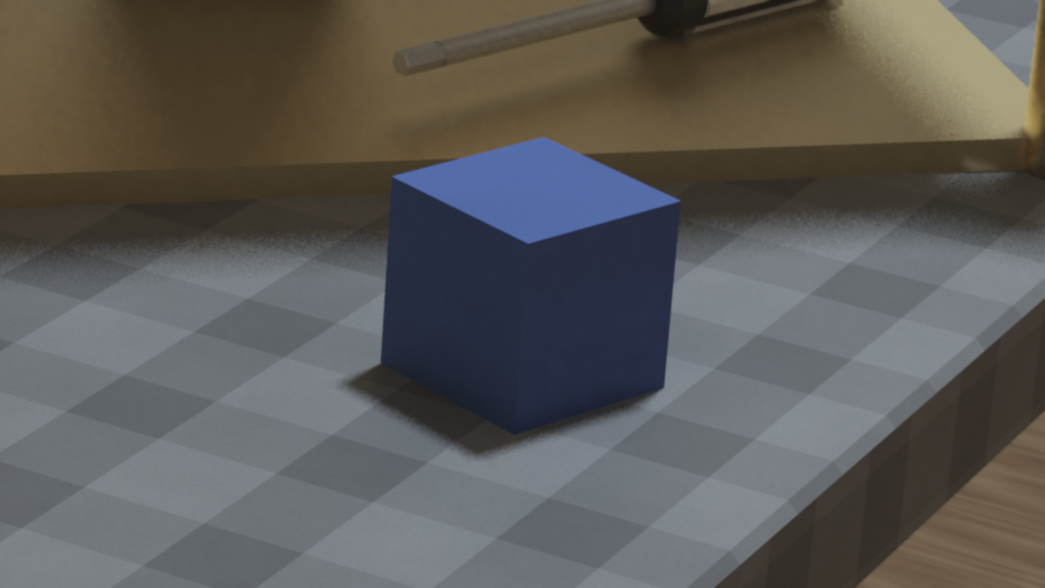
Say the depth of point (385,304).
[A] 35 cm
[B] 75 cm
[C] 161 cm
Answer:
B
Which of point (1011,192) and the cube near (529,283) is at the front, depth-wise?
[A] the cube near (529,283)
[B] point (1011,192)
Answer:
A
Compute the depth of point (997,523) in camera coordinates.
[A] 474 cm
[B] 228 cm
Answer:
B
Camera-wise, point (478,39) or point (438,259), which is closer?
[A] point (438,259)
[B] point (478,39)
Answer:
A
the depth at point (581,160)?
[A] 76 cm
[B] 27 cm
[C] 45 cm
[D] 128 cm
Answer:
A
Camera-to-point (27,513) range?
[A] 277 cm
[B] 70 cm
[C] 175 cm
[D] 110 cm
Answer:
B
